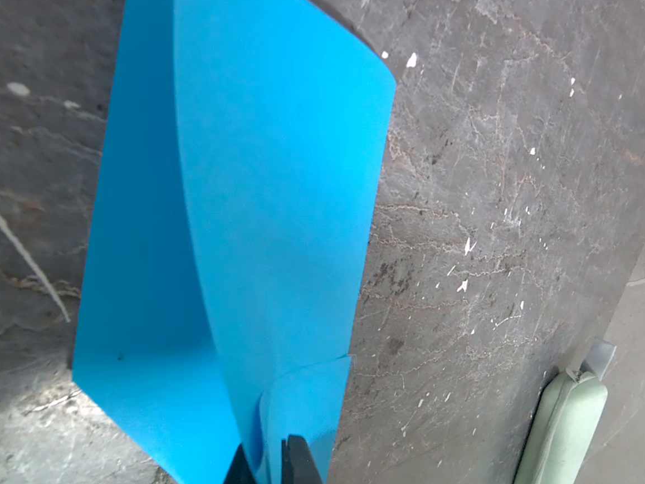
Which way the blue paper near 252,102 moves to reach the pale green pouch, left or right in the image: right.
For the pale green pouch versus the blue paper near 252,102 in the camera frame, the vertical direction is down.
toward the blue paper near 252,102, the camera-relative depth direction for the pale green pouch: closer
